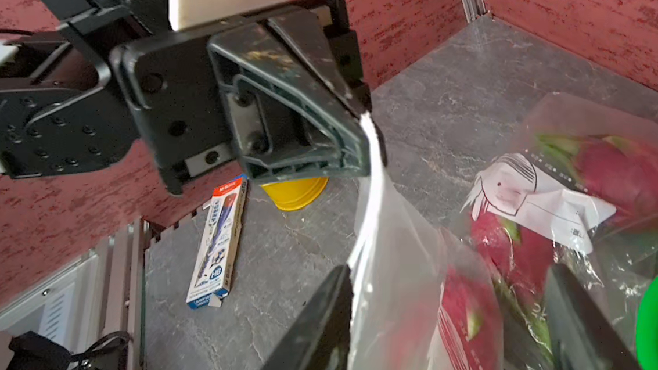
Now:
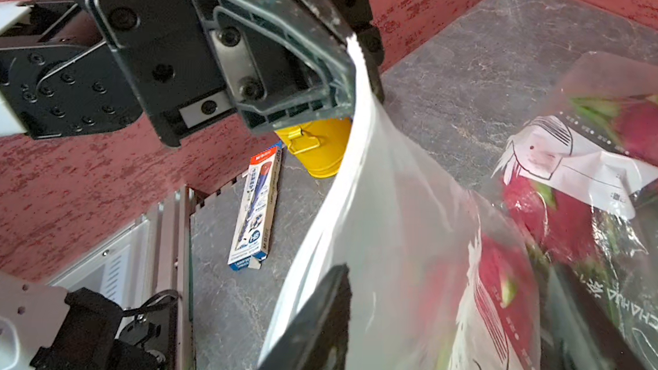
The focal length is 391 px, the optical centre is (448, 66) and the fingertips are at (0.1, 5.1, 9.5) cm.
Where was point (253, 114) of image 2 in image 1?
[257, 166]
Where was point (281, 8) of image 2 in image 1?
[300, 82]
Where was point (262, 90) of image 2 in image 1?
[268, 145]
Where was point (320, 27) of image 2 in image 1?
[336, 101]
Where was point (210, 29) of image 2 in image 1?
[227, 91]
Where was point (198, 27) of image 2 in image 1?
[214, 88]
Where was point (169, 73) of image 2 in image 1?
[182, 128]
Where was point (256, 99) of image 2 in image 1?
[262, 152]
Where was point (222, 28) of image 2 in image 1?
[239, 91]
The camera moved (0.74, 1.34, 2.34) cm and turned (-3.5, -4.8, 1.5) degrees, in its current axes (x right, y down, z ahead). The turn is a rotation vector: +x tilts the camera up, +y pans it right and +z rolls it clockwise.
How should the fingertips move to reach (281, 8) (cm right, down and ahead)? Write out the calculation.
Match in image 1: (300, 82)
Lens distortion: small, but non-square pixels can throw off triangulation
Depth: about 12.2 cm
Right of the camera = (x - centre x) * depth / focal length = (281 - 448) * 12.2 / 391 = -5.2 cm
Down from the camera = (y - centre y) * depth / focal length = (8 - 66) * 12.2 / 391 = -1.8 cm
Offset = (right, down, depth) - fingertips = (-5.2, -1.8, 12.2) - (0.1, 5.1, 9.5) = (-5.3, -6.9, 2.7) cm
Is that point where the fingertips would close? no
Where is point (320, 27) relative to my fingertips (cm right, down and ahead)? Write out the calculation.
Match in image 1: (336, 101)
Lens distortion: small, but non-square pixels can throw off triangulation
Depth: about 11.8 cm
Right of the camera = (x - centre x) * depth / focal length = (320 - 448) * 11.8 / 391 = -3.9 cm
Down from the camera = (y - centre y) * depth / focal length = (27 - 66) * 11.8 / 391 = -1.2 cm
Offset = (right, down, depth) - fingertips = (-3.9, -1.2, 11.8) - (0.1, 5.1, 9.5) = (-4.0, -6.3, 2.3) cm
Is that point where the fingertips would close? no
